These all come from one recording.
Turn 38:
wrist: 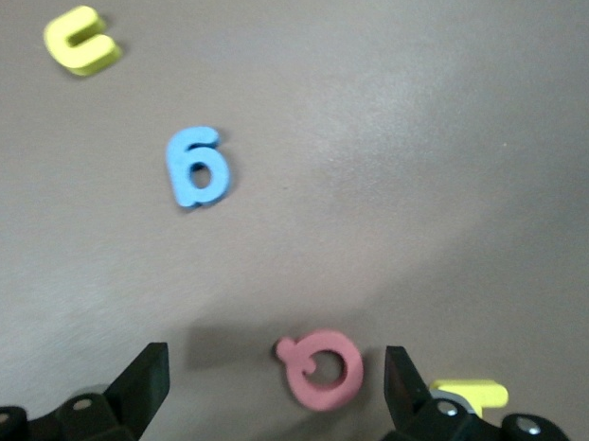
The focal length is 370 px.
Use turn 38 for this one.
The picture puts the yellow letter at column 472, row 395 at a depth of 151 mm.
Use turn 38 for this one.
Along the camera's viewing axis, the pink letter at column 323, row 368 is 158 mm out.
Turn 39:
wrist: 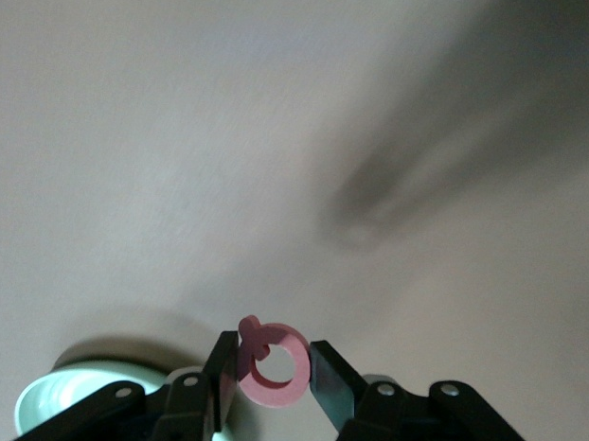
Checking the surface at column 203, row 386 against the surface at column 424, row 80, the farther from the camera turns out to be the surface at column 424, row 80.
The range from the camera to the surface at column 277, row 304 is 254 mm.
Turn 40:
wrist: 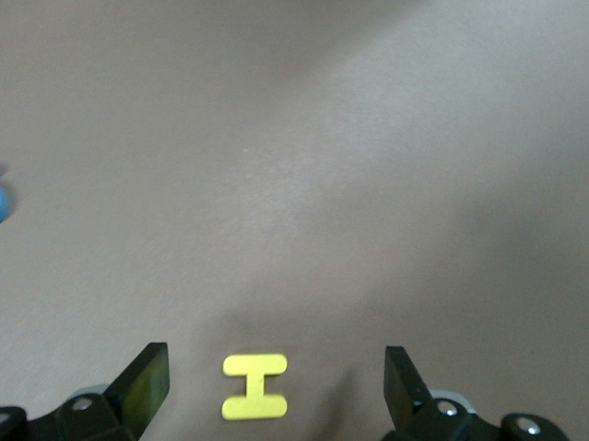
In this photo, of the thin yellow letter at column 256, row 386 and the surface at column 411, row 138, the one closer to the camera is the thin yellow letter at column 256, row 386.
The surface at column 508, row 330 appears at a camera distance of 207 mm.
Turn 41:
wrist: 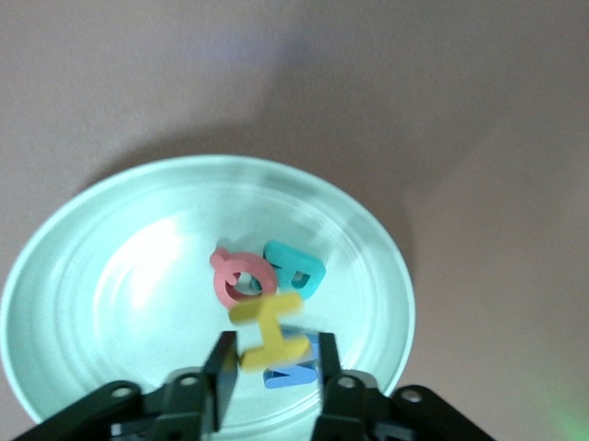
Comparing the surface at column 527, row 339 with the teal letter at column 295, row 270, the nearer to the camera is the teal letter at column 295, row 270.
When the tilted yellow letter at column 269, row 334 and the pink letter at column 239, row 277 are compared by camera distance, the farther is the pink letter.
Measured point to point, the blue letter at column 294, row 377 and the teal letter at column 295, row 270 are 73 mm apart.
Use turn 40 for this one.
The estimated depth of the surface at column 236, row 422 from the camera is 181 mm.
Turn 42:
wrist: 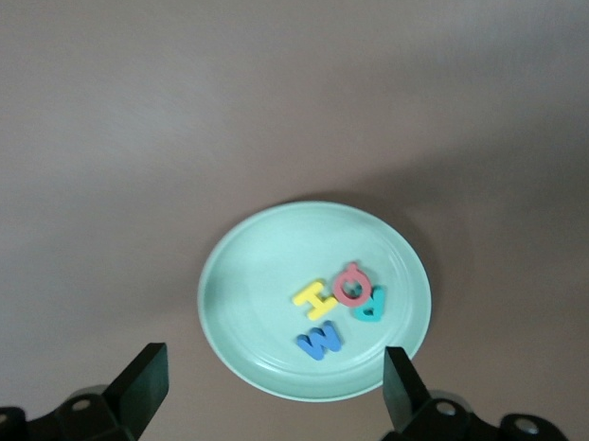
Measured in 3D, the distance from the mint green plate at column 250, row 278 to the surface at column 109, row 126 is 174 mm.
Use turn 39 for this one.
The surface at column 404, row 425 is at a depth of 99 mm.
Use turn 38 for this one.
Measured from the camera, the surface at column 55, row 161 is 161 mm away.
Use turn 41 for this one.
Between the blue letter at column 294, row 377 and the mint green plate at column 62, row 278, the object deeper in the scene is the blue letter.
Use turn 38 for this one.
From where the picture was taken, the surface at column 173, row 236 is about 160 mm away.
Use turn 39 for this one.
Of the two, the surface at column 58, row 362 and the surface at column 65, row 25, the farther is the surface at column 58, row 362.
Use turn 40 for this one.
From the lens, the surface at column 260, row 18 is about 232 mm away.
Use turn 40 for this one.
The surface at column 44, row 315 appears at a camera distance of 181 mm.
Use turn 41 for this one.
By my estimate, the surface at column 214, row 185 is 170 mm from the camera.
